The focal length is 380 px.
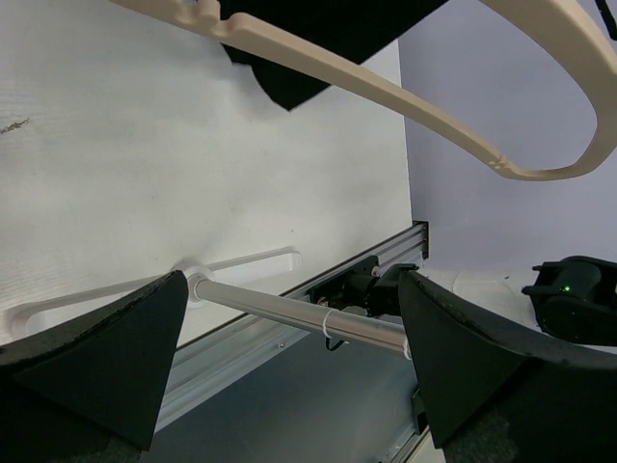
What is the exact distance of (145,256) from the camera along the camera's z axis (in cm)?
45.0

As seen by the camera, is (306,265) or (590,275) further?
(306,265)

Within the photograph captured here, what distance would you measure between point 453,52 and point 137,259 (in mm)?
719

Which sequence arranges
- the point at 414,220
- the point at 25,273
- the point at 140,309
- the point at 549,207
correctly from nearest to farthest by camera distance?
the point at 140,309, the point at 25,273, the point at 549,207, the point at 414,220

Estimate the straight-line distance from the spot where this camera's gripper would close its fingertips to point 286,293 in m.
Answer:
0.483

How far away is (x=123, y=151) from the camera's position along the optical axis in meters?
0.422

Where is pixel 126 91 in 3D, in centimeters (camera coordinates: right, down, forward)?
(-20.0, -16.1, 41.8)

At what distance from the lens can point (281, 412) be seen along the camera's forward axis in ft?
2.091

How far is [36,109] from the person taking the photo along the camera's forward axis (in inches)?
14.20

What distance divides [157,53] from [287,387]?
53.2 centimetres

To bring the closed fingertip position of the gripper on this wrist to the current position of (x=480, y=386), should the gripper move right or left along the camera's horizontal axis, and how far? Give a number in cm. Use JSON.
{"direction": "right", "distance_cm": 4.2}

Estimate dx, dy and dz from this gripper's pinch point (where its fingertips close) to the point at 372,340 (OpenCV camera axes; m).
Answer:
(0.053, 0.059, 0.127)

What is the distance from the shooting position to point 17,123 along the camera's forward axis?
0.352 meters

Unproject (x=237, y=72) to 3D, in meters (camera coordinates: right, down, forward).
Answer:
(-0.094, -0.223, 0.517)

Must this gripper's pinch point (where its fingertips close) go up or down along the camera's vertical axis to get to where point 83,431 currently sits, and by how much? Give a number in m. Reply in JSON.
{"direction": "down", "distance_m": 0.025}

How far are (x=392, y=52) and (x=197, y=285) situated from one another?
24.44 inches

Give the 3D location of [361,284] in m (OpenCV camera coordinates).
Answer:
(0.099, 0.087, 0.687)

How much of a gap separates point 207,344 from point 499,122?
2.232ft

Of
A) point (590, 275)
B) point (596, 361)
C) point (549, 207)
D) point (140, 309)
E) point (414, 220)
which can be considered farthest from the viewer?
point (414, 220)

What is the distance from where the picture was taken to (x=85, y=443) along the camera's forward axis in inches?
3.21

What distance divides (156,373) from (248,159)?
452mm

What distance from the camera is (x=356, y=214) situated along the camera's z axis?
0.735 metres

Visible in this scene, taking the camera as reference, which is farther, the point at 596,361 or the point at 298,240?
the point at 298,240

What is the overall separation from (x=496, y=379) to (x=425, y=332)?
1.73 inches

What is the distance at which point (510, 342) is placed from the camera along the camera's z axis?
78 mm

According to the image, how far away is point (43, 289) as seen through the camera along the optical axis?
379 mm

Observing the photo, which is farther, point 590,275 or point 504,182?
point 504,182
